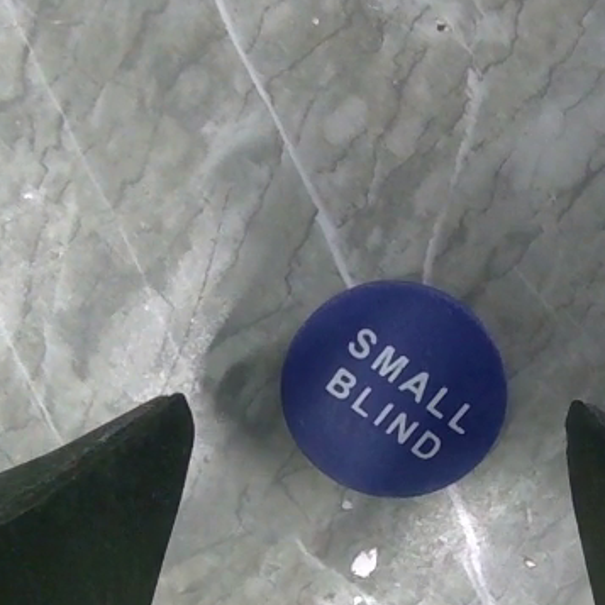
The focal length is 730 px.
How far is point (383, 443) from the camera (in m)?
0.158
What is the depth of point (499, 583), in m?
0.170
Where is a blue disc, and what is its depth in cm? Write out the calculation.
Position in the image: (394, 390)
Edges: (315, 311), (473, 469)
Apparent size = sqrt((473 - 315)^2 + (469 - 311)^2) = 223 px
Real size: about 4.8 cm
Distance = focal length * real size / apparent size = 730 * 4.8 / 223 = 15.7 cm
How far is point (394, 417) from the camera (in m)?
0.156
